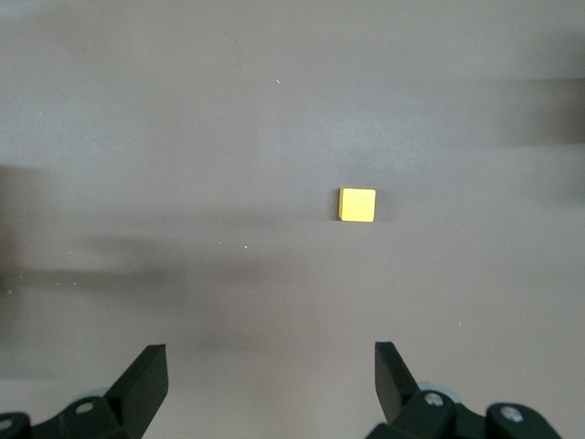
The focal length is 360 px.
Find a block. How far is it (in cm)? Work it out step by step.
Location: (356, 206)
Edge pixels: (338, 204), (375, 205)
Span in the image = sqrt((375 - 338)**2 + (205 - 204)**2) = 37 px
True span ~ 5.6 cm
Depth = focal length * true span / span in the image = 360 * 5.6 / 37 = 54.5 cm
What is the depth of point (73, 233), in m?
0.609
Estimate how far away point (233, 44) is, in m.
0.561
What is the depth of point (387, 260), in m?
0.601
